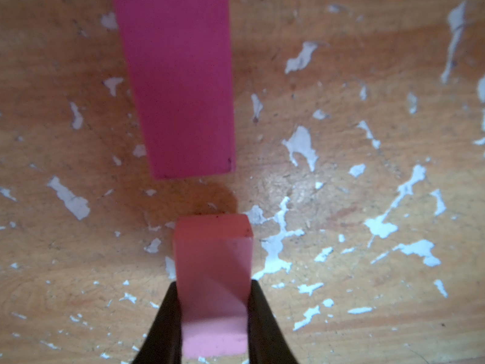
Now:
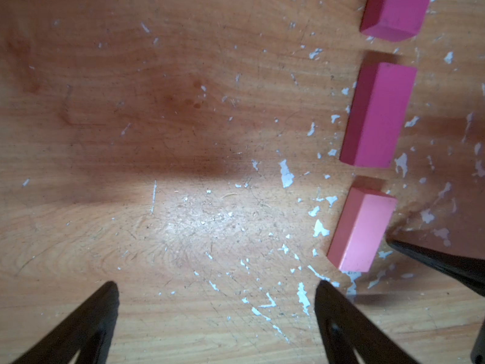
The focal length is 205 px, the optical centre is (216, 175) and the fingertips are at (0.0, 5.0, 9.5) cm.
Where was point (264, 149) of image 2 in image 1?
[6, 167]
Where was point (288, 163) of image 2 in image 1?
[63, 181]
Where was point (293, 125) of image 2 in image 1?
[36, 115]
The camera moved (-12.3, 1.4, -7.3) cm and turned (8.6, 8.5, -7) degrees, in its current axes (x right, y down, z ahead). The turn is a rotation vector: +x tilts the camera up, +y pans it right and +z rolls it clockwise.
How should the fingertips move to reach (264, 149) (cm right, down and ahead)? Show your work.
Match in image 1: (6, 167)
Lens distortion: small
With the camera's turn undone = (6, 167) rotated by (-8.6, -8.5, 7) degrees = (-65, 167)
Disparity in x = -65 - 264 = -329 px
Pixels from centre = -65 - 216 = -281 px
Depth = (focal length * move right - pixels from centre * move ahead) / disparity = (205 * (-12.3) - (-281) * (-7.3)) / (-329) = (-2521.5 - 2051.3) / (-329) = -4572.8 / (-329) = 13.9 cm
Right of the camera: about 3.2 cm
Down from the camera: about -1.6 cm
From the fingertips = (right, down, depth) - fingertips = (3.2, -1.6, 13.9) - (0.0, 5.0, 9.5) = (3.2, -6.6, 4.4) cm
Would closing now pinch that exact spot? no
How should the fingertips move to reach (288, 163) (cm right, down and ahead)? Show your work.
Match in image 1: (63, 181)
Lens distortion: small
With the camera's turn undone = (63, 181) rotated by (-8.6, -8.5, 7) degrees = (6, 191)
Disparity in x = 6 - 288 = -282 px
Pixels from centre = 6 - 216 = -210 px
Depth = (focal length * move right - pixels from centre * move ahead) / disparity = (205 * (-12.3) - (-210) * (-7.3)) / (-282) = (-2521.5 - 1533) / (-282) = -4054.5 / (-282) = 14.4 cm
Right of the camera = (x - centre x) * depth / focal length = (288 - 216) * 14.4 / 205 = 5.1 cm
Down from the camera = (y - centre y) * depth / focal length = (163 - 175) * 14.4 / 205 = -0.8 cm
From the fingertips = (right, down, depth) - fingertips = (5.1, -0.8, 14.4) - (0.0, 5.0, 9.5) = (5.1, -5.8, 4.9) cm
Would closing now pinch that exact spot? no
